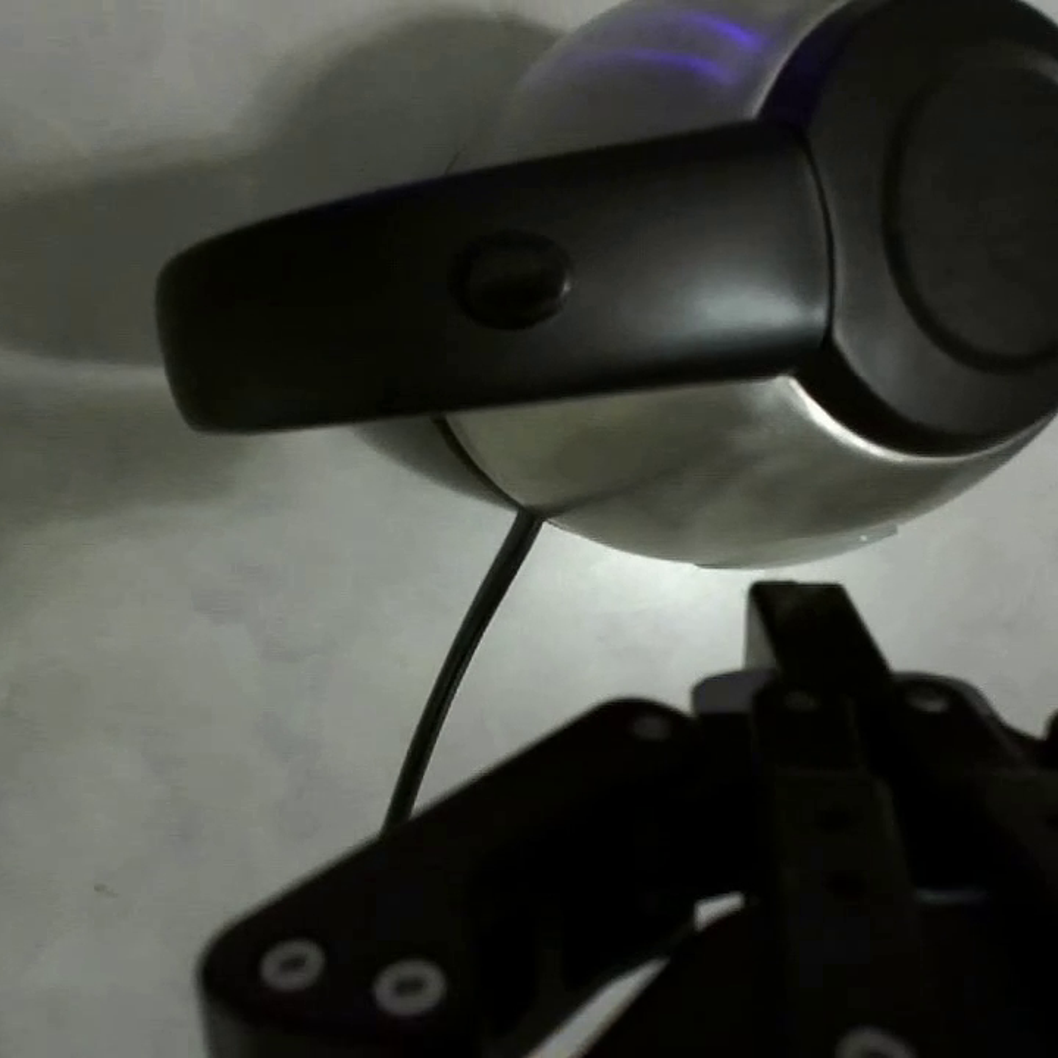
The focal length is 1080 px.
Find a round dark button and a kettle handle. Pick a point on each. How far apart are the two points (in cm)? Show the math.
Round dark button: pixel (516, 266), depth ≈ 16.6 cm
Kettle handle: pixel (607, 269), depth ≈ 16.8 cm
Offset across the image ≈ 1.4 cm
Depth offset = 16.8 - 16.6 = 0.2 cm
Total distance = √(offset across the image² + depth offset²) = √(1.4² + 0.2²) = 1.4 cm
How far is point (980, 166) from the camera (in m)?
0.19
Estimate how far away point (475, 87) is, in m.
0.38
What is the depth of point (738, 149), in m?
0.17
